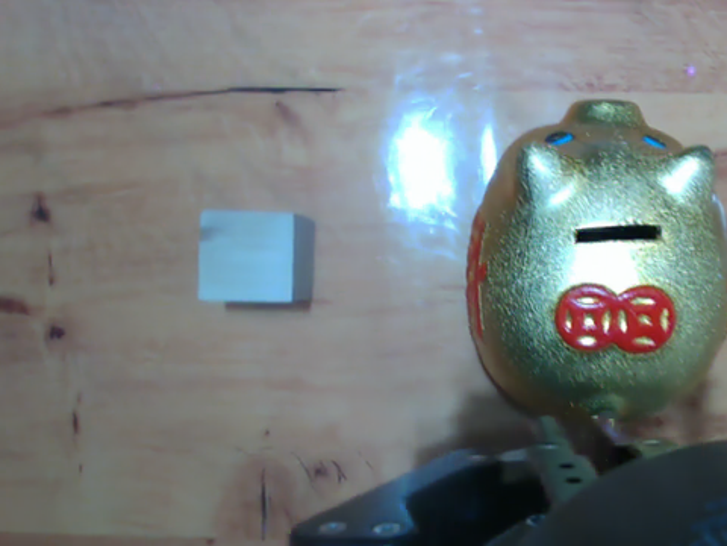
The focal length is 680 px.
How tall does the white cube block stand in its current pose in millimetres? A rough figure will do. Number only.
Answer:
49
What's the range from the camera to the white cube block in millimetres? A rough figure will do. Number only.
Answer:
370
